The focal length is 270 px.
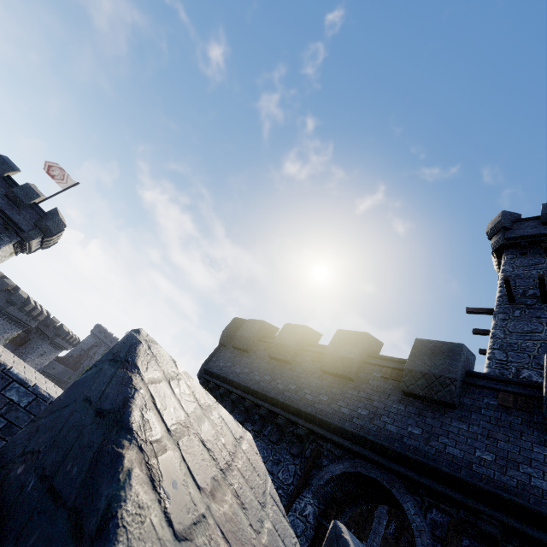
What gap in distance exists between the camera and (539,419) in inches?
241

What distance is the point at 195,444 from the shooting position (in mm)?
1262

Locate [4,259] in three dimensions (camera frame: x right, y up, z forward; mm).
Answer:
(-27181, 1426, 27656)

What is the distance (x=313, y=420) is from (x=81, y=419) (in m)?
9.27

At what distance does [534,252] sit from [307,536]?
18448mm

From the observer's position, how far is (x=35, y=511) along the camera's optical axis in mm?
801

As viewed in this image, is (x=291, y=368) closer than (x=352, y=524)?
Yes

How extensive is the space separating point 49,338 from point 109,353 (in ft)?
234

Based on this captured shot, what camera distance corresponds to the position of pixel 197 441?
1302 millimetres

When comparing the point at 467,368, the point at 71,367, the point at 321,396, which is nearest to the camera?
the point at 467,368

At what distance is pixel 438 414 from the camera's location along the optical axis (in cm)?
724

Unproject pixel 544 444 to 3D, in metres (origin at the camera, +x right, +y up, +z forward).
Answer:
(5.71, -3.60, 5.78)

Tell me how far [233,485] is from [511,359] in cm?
1539

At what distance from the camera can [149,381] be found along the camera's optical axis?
1308 mm

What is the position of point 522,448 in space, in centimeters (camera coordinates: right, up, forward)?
(537, -377, 589)

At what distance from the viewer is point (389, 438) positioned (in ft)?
24.3

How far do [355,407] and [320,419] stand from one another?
1209 mm

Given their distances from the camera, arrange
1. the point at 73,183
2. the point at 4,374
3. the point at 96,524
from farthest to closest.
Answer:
the point at 73,183, the point at 4,374, the point at 96,524

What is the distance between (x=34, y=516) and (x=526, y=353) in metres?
16.4

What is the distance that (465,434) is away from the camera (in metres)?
6.60

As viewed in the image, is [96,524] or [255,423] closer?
[96,524]

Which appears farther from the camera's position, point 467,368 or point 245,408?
point 245,408

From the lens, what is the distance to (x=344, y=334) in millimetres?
10609
